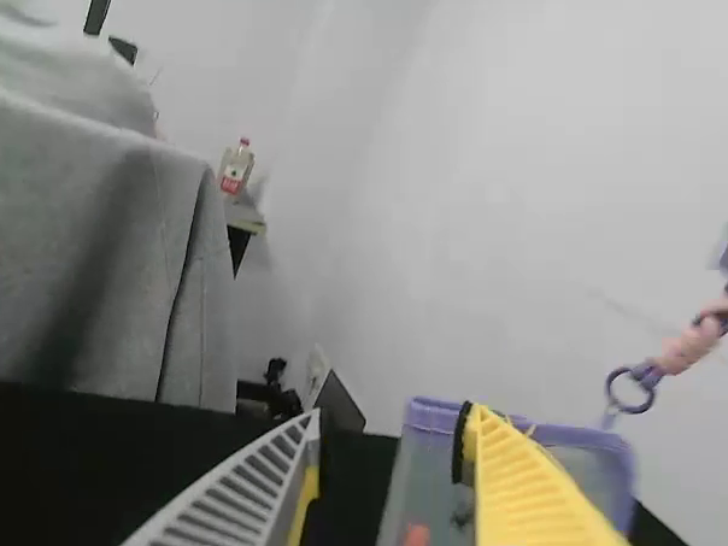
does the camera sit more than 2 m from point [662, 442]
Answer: No.
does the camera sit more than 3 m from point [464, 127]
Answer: No.
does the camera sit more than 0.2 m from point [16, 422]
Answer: Yes.
